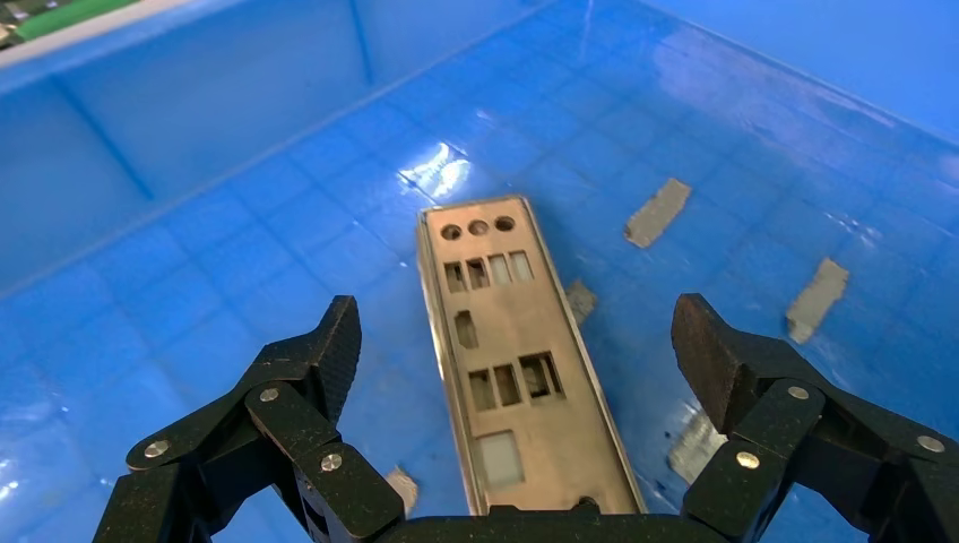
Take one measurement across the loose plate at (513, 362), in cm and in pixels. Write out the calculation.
Actual size ≈ 4.7 cm
Edges: (443, 380), (584, 350)
Size in pixels = √((584 - 443)² + (380 - 350)²) = 144 px
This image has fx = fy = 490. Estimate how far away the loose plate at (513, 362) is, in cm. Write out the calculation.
Distance from the camera = focal length · actual size / size in pixels = 490 · 4.7 / 144 = 16.0 cm
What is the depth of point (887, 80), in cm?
25.4
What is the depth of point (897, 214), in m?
0.220
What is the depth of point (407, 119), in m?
0.245
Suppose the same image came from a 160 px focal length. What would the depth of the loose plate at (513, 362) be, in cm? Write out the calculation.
Distance from the camera = focal length · actual size / size in pixels = 160 · 4.7 / 144 = 5.2 cm
